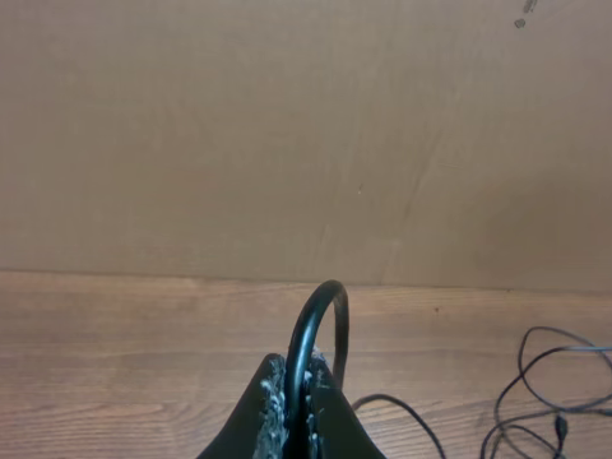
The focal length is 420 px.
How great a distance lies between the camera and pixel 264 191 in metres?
0.697

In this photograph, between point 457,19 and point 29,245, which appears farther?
point 29,245

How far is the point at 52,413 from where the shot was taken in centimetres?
56.2

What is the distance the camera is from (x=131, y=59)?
543mm

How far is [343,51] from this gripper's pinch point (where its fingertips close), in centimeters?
55.1

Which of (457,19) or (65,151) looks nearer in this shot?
(457,19)

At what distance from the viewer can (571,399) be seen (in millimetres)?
728

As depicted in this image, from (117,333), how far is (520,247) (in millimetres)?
784

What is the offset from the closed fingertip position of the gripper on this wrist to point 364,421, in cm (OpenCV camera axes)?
(9.1, 26.0, 53.8)

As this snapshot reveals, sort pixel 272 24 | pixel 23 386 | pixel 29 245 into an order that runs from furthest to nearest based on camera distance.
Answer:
pixel 29 245, pixel 23 386, pixel 272 24

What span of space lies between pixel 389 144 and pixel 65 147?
0.495 metres

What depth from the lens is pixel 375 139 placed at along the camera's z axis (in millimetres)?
659

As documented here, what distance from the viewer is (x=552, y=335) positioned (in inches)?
33.15

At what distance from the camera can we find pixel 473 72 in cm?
60.8

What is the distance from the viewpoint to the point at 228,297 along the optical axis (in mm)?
776

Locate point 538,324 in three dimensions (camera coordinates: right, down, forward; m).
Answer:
(0.482, 0.197, 0.858)

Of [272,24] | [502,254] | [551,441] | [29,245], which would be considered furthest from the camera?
[502,254]

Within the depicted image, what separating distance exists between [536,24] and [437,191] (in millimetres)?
286

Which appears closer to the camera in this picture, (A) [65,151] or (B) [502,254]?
(A) [65,151]

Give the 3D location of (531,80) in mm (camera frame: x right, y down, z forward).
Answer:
(340, -224, 625)

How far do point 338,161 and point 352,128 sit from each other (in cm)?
6.1

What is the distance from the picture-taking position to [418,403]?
2.205 ft

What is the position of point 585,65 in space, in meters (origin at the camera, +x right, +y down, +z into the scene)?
(0.420, -0.246, 0.620)

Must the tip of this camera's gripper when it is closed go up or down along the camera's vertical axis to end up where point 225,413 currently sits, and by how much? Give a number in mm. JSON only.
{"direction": "down", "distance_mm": 237}

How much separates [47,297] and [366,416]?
0.571 m

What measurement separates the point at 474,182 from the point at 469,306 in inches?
11.04

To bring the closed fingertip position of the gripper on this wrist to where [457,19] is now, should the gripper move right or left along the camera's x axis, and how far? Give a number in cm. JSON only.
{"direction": "right", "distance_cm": 20.6}
